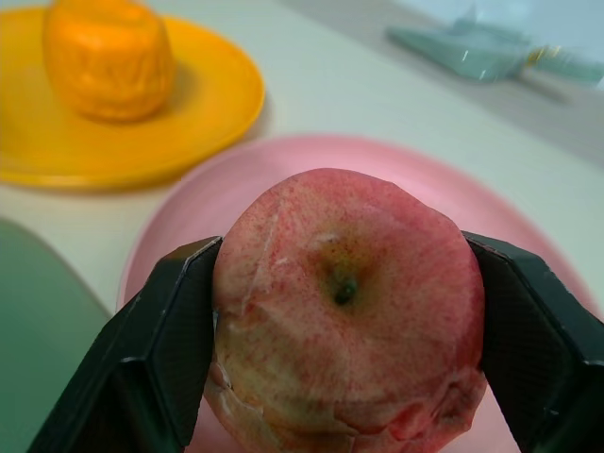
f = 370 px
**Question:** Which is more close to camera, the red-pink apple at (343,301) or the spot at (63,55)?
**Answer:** red-pink apple at (343,301)

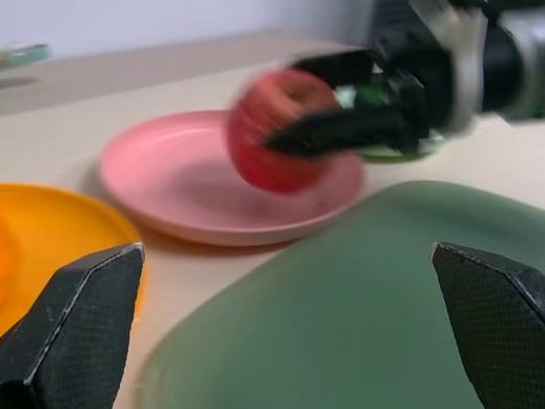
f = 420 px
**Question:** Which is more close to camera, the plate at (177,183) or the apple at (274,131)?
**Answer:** apple

